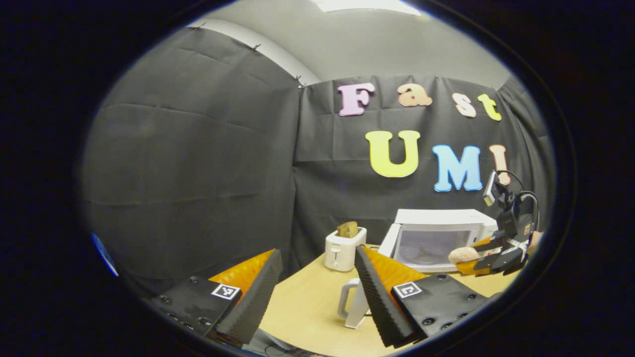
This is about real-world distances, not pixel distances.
Going straight from the point at [330, 181] to the point at [295, 176] covers 28 cm.
The extra depth of the point at [330, 181] over the point at [263, 220] is 21 cm.
Measured in 3D, the distance from the point at [319, 105] to the point at [263, 220] is 108 cm.
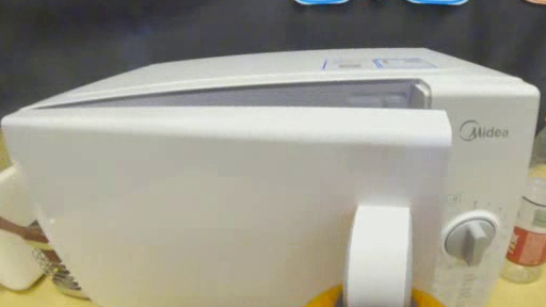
Going straight from the point at [223, 283] to the point at [456, 90] covers 18 cm.
Measured in 3D, the distance from the point at [417, 164] to the point at [375, 103] is 9 cm.
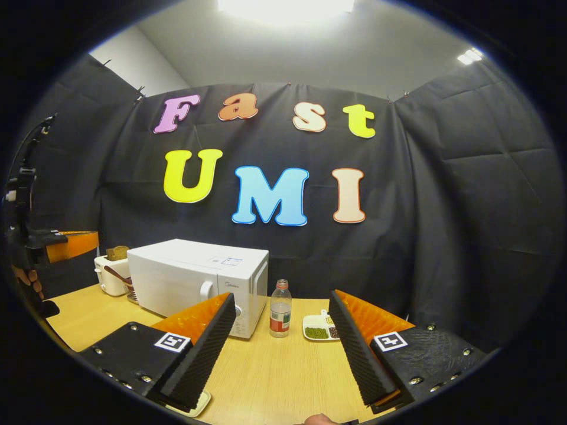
Going straight from the point at [254, 220] to the point at [381, 167] covers 68 cm.
Measured in 3D, the distance from the point at [380, 218] to the point at [274, 271] is 56 cm.
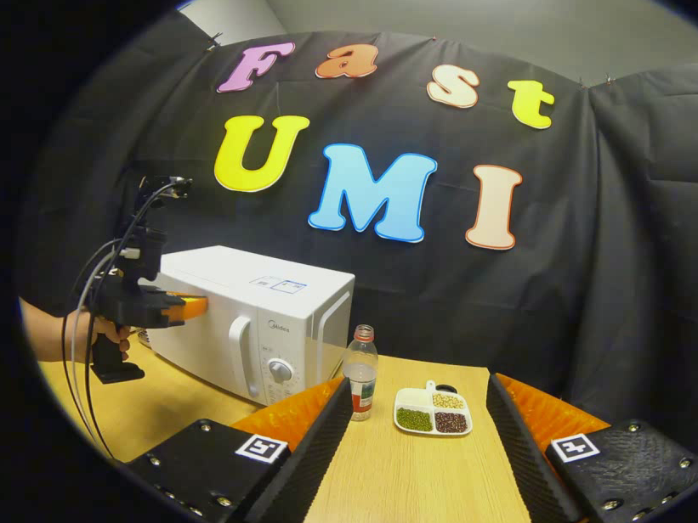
Going straight from the point at [201, 174] to the point at [639, 293] covers 143 cm.
Measured in 3D, the distance from the point at [419, 273] to the point at [219, 259] is 53 cm.
